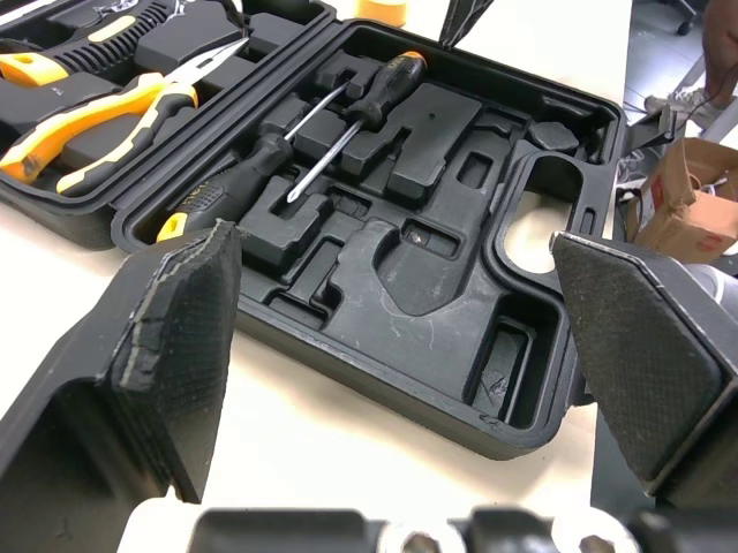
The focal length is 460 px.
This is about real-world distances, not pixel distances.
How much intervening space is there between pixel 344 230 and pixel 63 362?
0.166 meters

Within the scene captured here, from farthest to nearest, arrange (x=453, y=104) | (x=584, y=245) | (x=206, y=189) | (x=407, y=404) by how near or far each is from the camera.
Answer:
(x=453, y=104), (x=206, y=189), (x=407, y=404), (x=584, y=245)

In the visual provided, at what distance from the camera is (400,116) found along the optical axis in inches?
10.18

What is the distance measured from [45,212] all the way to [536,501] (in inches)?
9.05

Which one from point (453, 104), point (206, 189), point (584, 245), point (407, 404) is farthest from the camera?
point (453, 104)

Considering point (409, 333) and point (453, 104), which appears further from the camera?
point (453, 104)

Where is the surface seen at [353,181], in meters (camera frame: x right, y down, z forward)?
(-0.008, -0.048, 0.236)

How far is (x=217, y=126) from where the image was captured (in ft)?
0.751

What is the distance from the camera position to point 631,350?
0.071 m

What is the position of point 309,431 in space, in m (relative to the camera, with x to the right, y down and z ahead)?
(-0.024, 0.064, 0.182)

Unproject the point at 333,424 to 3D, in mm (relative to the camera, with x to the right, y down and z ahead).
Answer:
(-14, 62, 183)

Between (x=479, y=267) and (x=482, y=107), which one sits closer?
(x=479, y=267)

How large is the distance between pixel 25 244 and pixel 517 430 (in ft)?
0.762

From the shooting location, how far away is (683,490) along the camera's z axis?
0.063 metres

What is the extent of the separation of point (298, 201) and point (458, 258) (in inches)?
3.24

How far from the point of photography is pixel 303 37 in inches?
11.12

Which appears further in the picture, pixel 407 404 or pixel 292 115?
pixel 292 115

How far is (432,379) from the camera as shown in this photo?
0.161 metres

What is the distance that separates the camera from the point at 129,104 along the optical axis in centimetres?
23.1

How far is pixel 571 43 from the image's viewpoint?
41.3cm

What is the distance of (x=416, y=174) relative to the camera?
9.00 inches

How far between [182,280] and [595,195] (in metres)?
0.213

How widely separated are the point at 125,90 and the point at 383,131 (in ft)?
0.451
